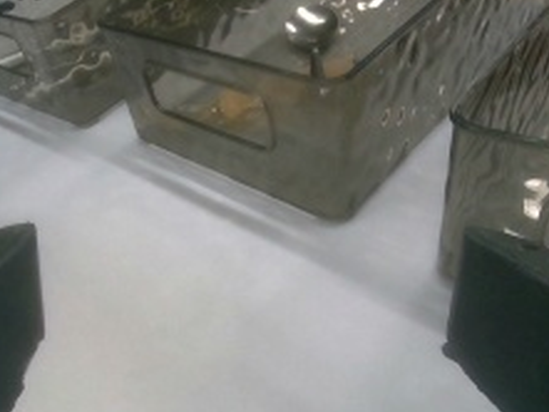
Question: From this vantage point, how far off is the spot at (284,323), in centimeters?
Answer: 22.2

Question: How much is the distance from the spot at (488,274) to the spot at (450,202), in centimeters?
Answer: 11.7

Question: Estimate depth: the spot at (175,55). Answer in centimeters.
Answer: 25.1

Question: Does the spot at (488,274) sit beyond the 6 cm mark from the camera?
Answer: yes

